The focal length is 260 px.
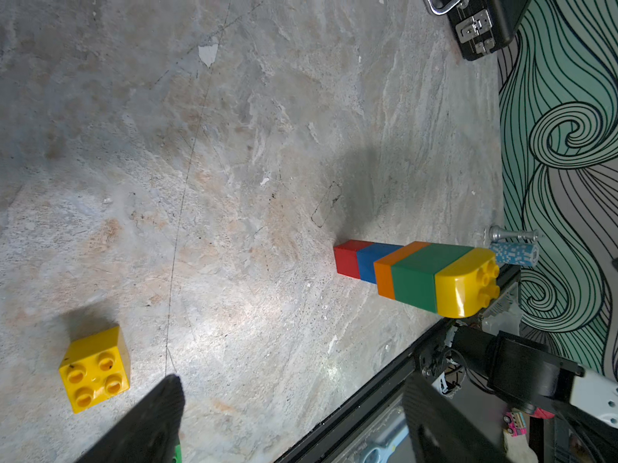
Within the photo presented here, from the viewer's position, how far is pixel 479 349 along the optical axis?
1.394 feet

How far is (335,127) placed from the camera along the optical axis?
311 millimetres

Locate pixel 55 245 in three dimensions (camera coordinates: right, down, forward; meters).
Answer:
(-0.181, 0.009, 0.174)

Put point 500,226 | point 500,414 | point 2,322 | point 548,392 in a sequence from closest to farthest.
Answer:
point 2,322 → point 548,392 → point 500,226 → point 500,414

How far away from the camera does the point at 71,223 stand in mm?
179

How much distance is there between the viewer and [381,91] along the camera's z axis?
13.85 inches

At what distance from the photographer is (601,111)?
1.658 feet

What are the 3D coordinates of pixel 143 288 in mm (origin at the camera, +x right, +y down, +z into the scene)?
(-138, 44, 207)

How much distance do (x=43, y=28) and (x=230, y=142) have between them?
13.9 centimetres

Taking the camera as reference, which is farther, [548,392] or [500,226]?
[500,226]

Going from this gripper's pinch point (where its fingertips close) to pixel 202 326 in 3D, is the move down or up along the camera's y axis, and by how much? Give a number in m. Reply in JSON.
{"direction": "down", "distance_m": 0.031}

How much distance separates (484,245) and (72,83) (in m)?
0.66

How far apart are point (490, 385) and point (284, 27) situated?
0.51 m

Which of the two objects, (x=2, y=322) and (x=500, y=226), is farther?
(x=500, y=226)

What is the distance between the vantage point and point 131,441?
0.06 m

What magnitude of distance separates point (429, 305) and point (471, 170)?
15.39 inches

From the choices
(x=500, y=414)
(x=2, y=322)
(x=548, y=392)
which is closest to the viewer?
(x=2, y=322)

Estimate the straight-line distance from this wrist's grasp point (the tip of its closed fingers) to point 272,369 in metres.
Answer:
0.21

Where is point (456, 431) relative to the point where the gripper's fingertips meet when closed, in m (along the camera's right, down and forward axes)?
(0.044, -0.004, -0.026)

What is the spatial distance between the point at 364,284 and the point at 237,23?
0.31m

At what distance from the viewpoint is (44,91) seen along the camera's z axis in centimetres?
16.8

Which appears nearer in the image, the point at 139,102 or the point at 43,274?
the point at 43,274

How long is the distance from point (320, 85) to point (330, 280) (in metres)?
0.21

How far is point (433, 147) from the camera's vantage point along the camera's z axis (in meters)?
0.43

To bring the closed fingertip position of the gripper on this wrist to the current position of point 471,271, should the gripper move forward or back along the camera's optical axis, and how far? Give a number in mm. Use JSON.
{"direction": "forward", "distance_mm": 102}

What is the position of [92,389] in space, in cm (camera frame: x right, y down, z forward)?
(-14.2, 9.7, 16.0)

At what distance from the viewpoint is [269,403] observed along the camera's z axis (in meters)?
0.28
